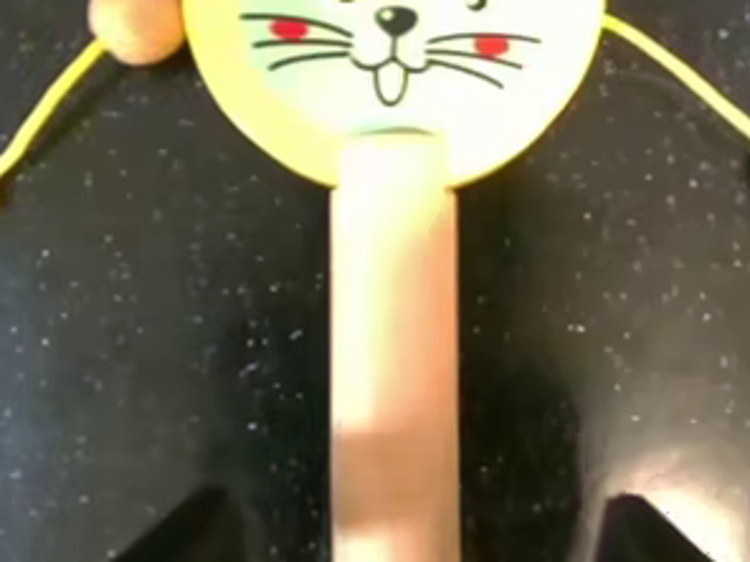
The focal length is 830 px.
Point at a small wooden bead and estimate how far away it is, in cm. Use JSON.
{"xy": [133, 13], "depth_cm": 9.6}
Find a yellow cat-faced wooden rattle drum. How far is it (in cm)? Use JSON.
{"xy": [391, 21], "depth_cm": 9.7}
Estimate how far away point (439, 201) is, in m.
0.097
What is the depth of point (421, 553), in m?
0.094
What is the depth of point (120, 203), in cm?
10.9
